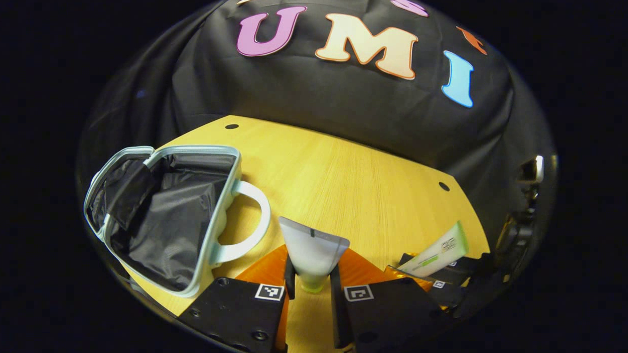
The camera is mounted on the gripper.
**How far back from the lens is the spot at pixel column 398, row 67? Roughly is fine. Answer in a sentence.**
Looking through the camera, the spot at pixel column 398, row 67 is about 36 centimeters away.

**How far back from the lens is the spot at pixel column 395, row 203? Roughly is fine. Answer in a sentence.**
Looking through the camera, the spot at pixel column 395, row 203 is about 35 centimeters away.

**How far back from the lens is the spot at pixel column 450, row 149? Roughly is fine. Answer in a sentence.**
Looking through the camera, the spot at pixel column 450, row 149 is about 48 centimeters away.

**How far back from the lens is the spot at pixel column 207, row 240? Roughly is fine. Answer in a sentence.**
Looking through the camera, the spot at pixel column 207, row 240 is about 14 centimeters away.

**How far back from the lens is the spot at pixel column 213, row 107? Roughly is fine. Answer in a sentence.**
Looking through the camera, the spot at pixel column 213, row 107 is about 64 centimeters away.

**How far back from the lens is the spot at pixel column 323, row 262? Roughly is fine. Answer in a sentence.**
Looking through the camera, the spot at pixel column 323, row 262 is about 9 centimeters away.

